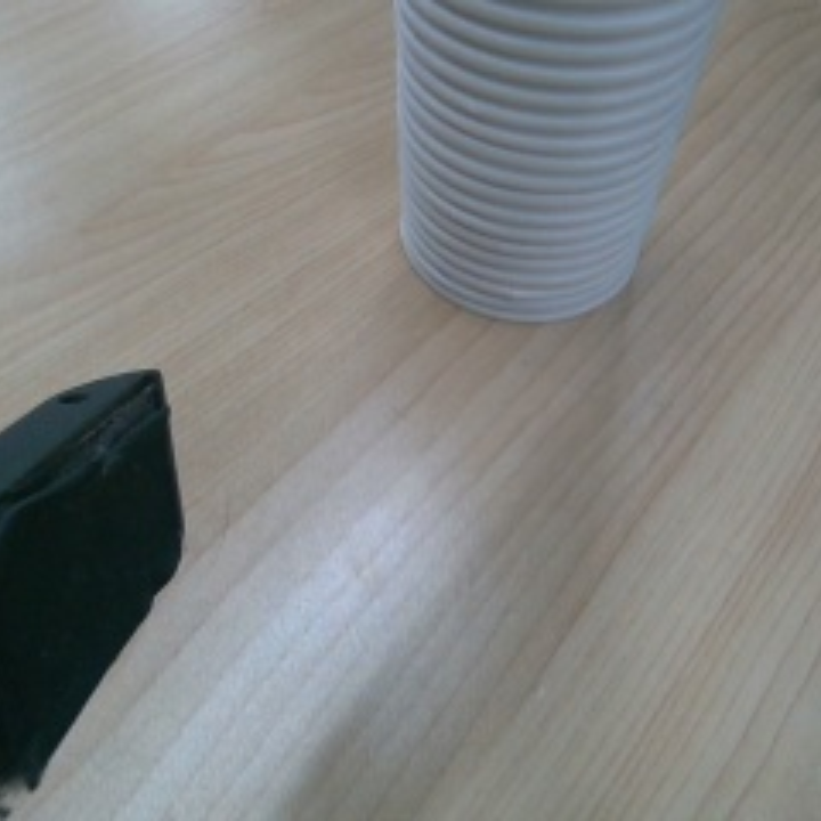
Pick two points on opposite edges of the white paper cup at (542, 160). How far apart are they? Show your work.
True size: about 6.6 cm
Opposite edges: (401, 160), (668, 160)
Size in the image = 668 - 401 = 267 px
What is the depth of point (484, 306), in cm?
20.6
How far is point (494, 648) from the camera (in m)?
0.16
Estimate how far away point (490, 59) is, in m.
0.15
